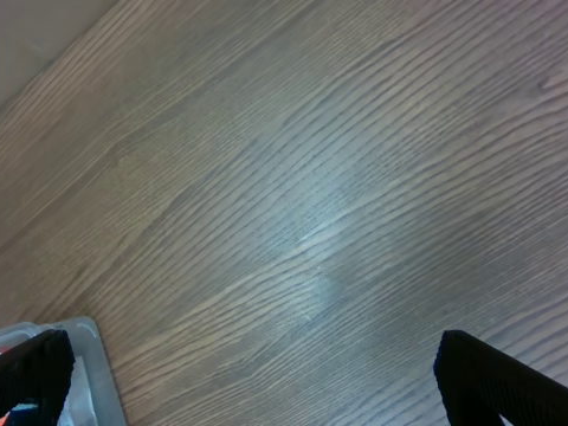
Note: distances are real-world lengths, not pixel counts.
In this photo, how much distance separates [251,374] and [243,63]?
1.120ft

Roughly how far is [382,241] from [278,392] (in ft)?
0.63

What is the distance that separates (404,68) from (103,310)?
1.418 ft

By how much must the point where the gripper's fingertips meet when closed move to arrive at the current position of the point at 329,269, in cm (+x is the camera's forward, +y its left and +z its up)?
(30.5, -5.5, -2.3)

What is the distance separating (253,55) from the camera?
0.42m

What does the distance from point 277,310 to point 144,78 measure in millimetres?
312

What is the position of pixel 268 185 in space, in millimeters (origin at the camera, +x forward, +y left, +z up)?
(414, 18, 30)

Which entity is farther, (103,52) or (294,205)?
(103,52)

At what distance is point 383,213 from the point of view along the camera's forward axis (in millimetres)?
392

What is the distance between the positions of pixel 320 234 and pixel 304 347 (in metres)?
0.12

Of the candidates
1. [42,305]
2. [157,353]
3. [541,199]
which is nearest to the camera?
[541,199]

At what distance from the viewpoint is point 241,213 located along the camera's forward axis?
41.9cm

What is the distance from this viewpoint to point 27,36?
424 millimetres

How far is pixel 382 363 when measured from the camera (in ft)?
1.27

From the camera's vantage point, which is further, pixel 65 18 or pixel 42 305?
pixel 42 305

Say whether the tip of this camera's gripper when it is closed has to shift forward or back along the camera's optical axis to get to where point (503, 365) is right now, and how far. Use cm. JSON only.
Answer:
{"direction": "back", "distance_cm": 1.8}

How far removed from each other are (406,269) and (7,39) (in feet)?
1.67

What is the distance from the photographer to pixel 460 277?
0.38 metres

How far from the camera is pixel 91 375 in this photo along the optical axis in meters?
0.45

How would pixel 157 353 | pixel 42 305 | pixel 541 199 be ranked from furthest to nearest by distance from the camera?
1. pixel 42 305
2. pixel 157 353
3. pixel 541 199

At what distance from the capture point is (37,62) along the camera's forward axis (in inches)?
18.16

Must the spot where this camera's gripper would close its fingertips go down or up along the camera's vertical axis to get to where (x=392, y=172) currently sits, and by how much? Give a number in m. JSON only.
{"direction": "up", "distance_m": 0.075}

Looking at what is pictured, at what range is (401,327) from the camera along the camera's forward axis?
0.39m

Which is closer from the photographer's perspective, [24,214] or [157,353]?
[157,353]

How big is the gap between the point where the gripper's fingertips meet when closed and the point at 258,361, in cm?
34.0

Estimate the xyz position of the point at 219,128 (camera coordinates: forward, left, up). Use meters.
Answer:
(0.427, 0.073, 0.095)

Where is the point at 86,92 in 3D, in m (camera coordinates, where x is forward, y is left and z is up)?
(0.463, 0.250, 0.152)
